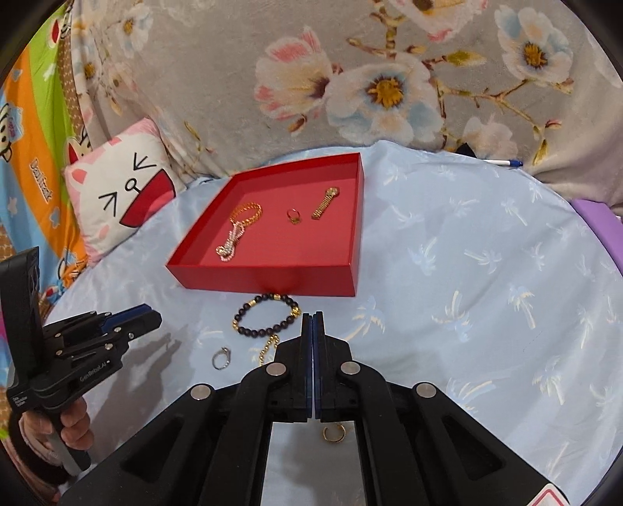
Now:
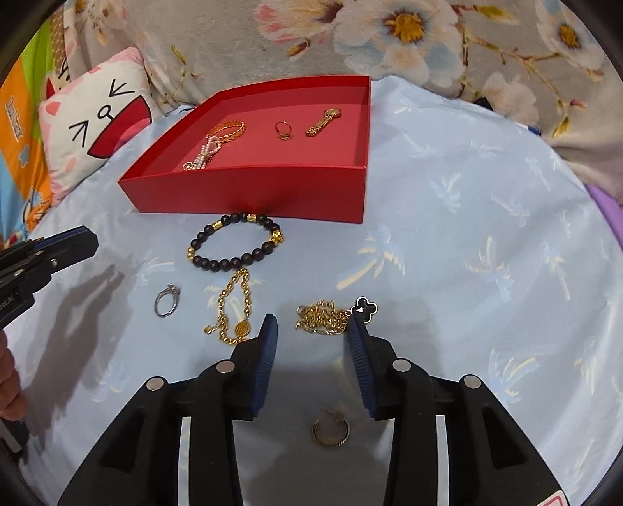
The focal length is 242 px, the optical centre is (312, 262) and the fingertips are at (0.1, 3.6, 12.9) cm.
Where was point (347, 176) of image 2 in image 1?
[340, 269]
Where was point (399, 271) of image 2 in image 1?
[380, 330]
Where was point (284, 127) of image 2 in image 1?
[294, 213]
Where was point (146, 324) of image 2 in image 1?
[207, 376]
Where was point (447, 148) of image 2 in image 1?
[428, 212]
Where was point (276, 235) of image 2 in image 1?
[295, 310]
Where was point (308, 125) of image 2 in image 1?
[313, 207]
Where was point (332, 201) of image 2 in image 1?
[332, 284]
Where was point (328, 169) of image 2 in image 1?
[325, 267]
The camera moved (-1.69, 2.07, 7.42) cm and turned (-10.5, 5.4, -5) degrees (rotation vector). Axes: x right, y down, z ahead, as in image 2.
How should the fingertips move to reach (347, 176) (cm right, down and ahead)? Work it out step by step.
Match in image 1: (340, 269)
Lens distortion: too large to triangulate
Depth ≈ 13.7 cm
Right of the camera ≈ 2.0 cm
Down from the camera ≈ -5.1 cm
Offset = (right, down, depth) - fingertips = (2.0, -5.1, 13.7) - (0.1, 3.6, 12.9) = (1.9, -8.7, 0.8) cm
Is that point where the fingertips would close? no
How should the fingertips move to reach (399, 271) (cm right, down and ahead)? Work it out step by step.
Match in image 1: (380, 330)
Lens distortion: small
Corrected for the turn = (380, 330) rotated by (10.5, -5.4, 5) degrees = (350, 287)
Parallax in x = 350 - 399 = -49 px
Pixels from centre = 350 - 312 = 38 px
Depth = (focal length * move right - pixels from centre * move ahead) / parallax = (242 * (-1.69) - 38 * 7.42) / (-49) = (-408.98 - 281.96) / (-49) = -690.94 / (-49) = 14.1 cm
Right of the camera ≈ 5.3 cm
Down from the camera ≈ 0.6 cm
Offset = (right, down, depth) - fingertips = (5.3, 0.6, 14.1) - (0.1, 3.6, 12.9) = (5.2, -3.0, 1.2) cm
Is that point where the fingertips would close? no
